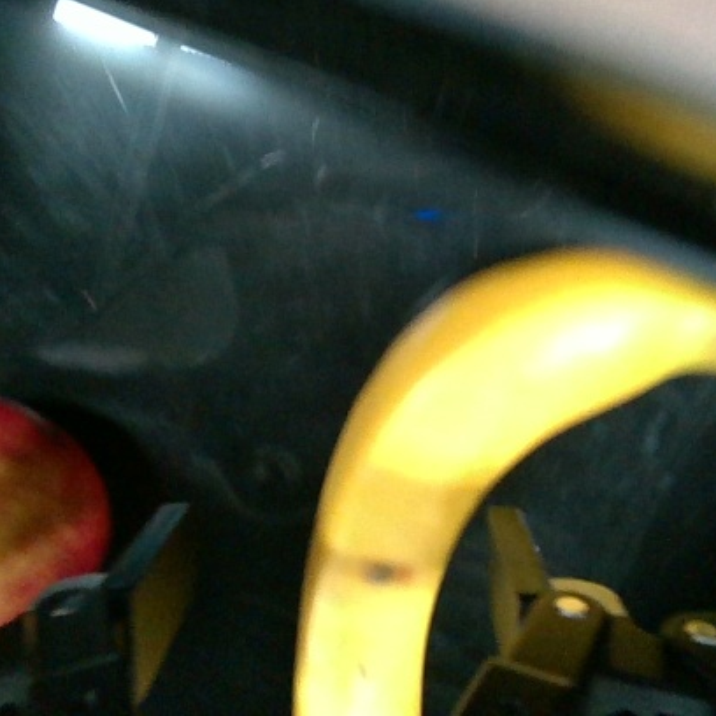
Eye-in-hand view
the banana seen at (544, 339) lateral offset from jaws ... 0.045 m to the right.
